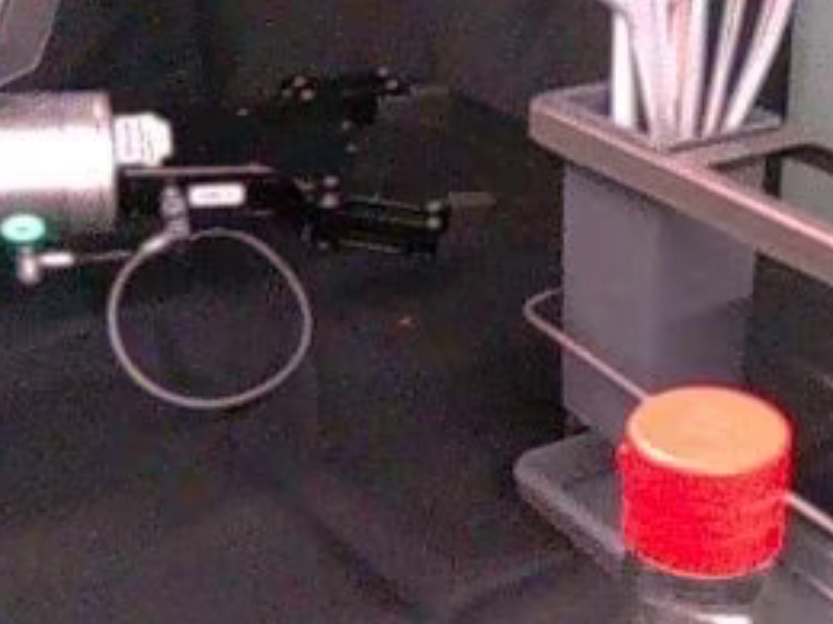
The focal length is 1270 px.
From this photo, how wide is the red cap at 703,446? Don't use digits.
One inch
